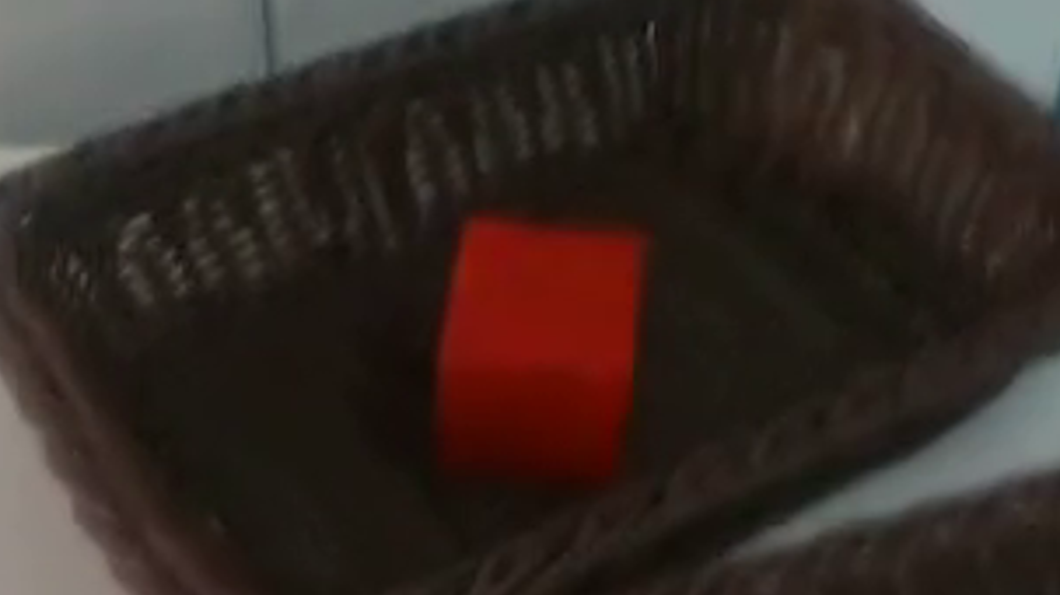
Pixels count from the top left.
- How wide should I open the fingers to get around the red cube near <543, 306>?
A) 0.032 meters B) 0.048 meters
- B
